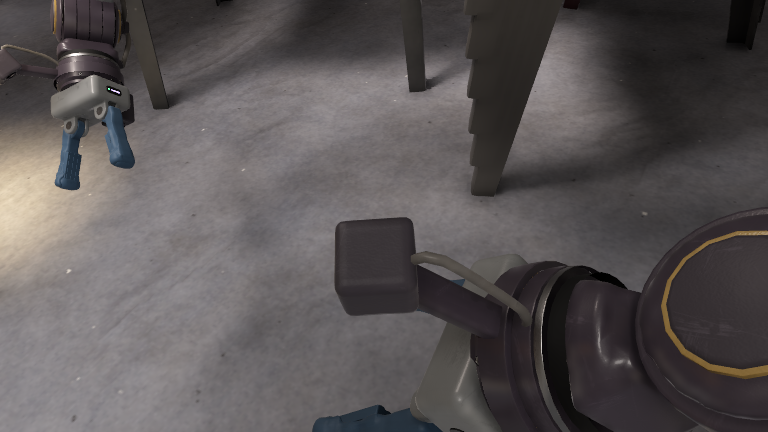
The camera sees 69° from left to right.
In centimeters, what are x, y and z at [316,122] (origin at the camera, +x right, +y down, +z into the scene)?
(-12.8, -17.8, 105.7)

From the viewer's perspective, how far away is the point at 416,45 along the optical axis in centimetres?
106.0

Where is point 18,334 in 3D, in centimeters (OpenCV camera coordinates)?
(-48.1, 15.6, 73.2)

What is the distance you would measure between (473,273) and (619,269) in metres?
0.654

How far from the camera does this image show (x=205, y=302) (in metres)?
0.750

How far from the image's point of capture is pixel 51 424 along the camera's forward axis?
633mm

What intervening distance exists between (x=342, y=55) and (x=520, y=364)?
1.154m

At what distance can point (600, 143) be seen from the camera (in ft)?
3.112

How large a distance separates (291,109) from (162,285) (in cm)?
46.1

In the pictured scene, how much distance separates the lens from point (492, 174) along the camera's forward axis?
0.839 metres

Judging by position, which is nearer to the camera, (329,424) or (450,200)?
(329,424)

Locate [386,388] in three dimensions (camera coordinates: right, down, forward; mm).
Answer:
(3, 198, 638)

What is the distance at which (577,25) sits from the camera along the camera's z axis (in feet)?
4.204

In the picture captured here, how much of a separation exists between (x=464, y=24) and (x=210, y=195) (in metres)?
0.758

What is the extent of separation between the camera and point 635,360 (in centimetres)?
15.8

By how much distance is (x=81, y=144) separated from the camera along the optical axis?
41.57 inches

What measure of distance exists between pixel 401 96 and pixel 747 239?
99.6cm

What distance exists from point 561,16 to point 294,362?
3.485ft

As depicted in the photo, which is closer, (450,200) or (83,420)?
(83,420)

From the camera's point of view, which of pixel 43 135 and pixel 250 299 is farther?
pixel 43 135

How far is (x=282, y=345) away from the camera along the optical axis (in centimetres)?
69.1

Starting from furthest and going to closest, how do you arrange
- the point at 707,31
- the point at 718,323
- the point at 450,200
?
the point at 707,31 > the point at 450,200 > the point at 718,323

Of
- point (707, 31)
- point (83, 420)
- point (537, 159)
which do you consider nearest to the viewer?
point (83, 420)
